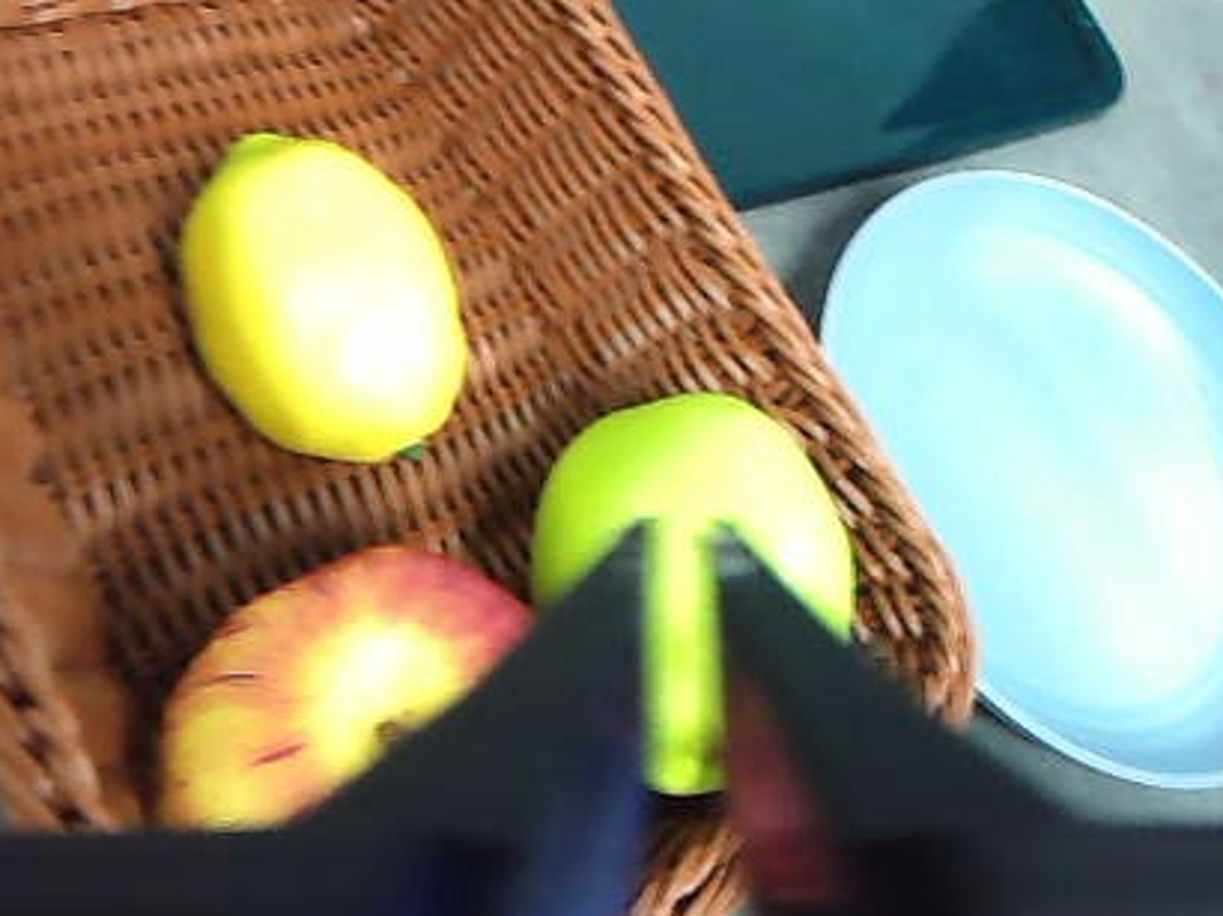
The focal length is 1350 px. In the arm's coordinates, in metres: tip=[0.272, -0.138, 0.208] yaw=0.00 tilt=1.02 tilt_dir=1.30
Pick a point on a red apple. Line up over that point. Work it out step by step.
Red apple: pixel (326, 675)
Where the gripper would land: (308, 914)
Offset right in the picture: about -0.015 m
Offset up in the picture: about 0.023 m
Picture right, in the arm's axes = (cos(yaw), sin(yaw)) = (cos(0.00), sin(0.00)) = (1.000, 0.000)
Picture up, in the arm's axes = (-sin(yaw), cos(yaw)) = (0.000, 1.000)
Move = offset right * picture right + offset up * picture up = -0.015 * (1.000, 0.000) + 0.023 * (0.000, 1.000) = (-0.015, 0.023) m
Target = tip + move = (0.272, -0.138) + (-0.015, 0.023) = (0.257, -0.115) m
Distance to move = sqrt((-0.015)^2 + 0.023^2) = 0.027 m
Lined up to begin with (within 0.02 m)? 0.027 >= 0.02, so no
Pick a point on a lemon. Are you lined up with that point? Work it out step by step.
Lemon: pixel (320, 299)
Where the gripper would land: (308, 914)
Offset right in the picture: about -0.026 m
Offset up in the picture: about 0.104 m
Picture right, in the arm's axes = (cos(yaw), sin(yaw)) = (cos(0.00), sin(0.00)) = (1.000, 0.000)
Picture up, in the arm's axes = (-sin(yaw), cos(yaw)) = (0.000, 1.000)
Move = offset right * picture right + offset up * picture up = -0.026 * (1.000, 0.000) + 0.104 * (0.000, 1.000) = (-0.026, 0.104) m
Target = tip + move = (0.272, -0.138) + (-0.026, 0.104) = (0.246, -0.034) m
Distance to move = sqrt((-0.026)^2 + 0.104^2) = 0.107 m
Lined up (within 0.02 m)? 0.107 >= 0.02, so no
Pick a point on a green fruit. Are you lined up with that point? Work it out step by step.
Green fruit: pixel (696, 484)
Where the gripper would land: (308, 914)
Offset right in the picture: about 0.054 m
Offset up in the picture: about 0.073 m
Picture right, in the arm's axes = (cos(yaw), sin(yaw)) = (cos(0.00), sin(0.00)) = (1.000, 0.000)
Picture up, in the arm's axes = (-sin(yaw), cos(yaw)) = (0.000, 1.000)
Move = offset right * picture right + offset up * picture up = 0.054 * (1.000, 0.000) + 0.073 * (0.000, 1.000) = (0.054, 0.073) m
Target = tip + move = (0.272, -0.138) + (0.054, 0.073) = (0.326, -0.065) m
Distance to move = sqrt(0.054^2 + 0.073^2) = 0.091 m
Lined up (within 0.02 m)? 0.091 >= 0.02, so no
